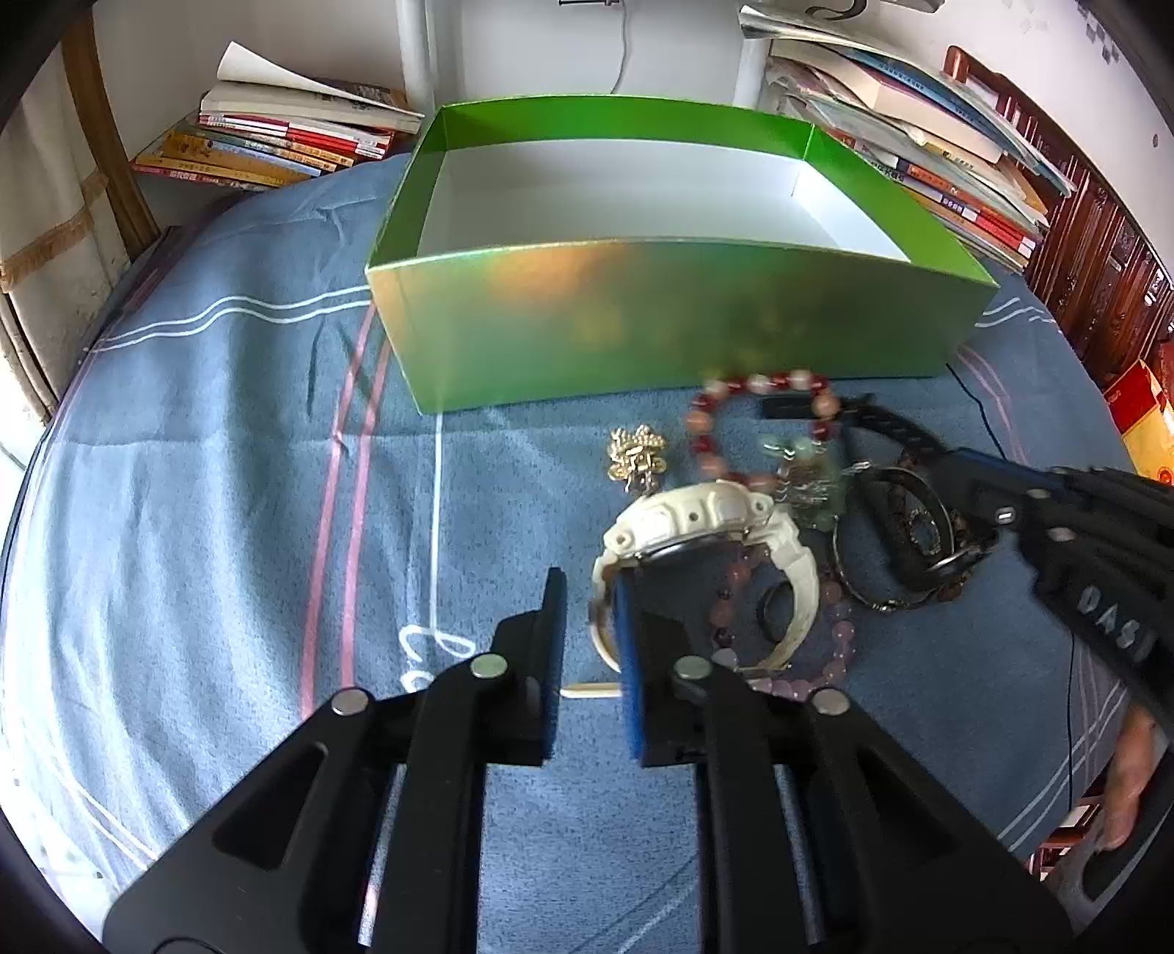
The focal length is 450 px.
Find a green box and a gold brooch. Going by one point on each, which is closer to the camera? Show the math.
Green box: pixel (564, 246), depth ≈ 11.8 cm
Gold brooch: pixel (633, 452), depth ≈ 15.6 cm
Compare the depths: 11.8 < 15.6
Closer to the camera: green box
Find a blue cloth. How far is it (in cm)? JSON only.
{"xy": [242, 534], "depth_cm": 14.2}
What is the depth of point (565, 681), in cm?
12.8
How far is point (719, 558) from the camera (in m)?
0.148
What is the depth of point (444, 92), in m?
0.369
